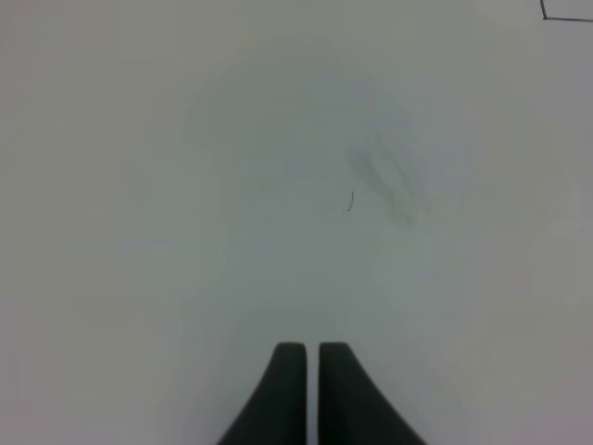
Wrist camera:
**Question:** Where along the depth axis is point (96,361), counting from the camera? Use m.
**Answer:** 0.329 m

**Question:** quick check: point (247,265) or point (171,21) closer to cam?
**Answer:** Point (247,265)

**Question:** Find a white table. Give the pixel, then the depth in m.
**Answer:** (139,232), 0.365 m

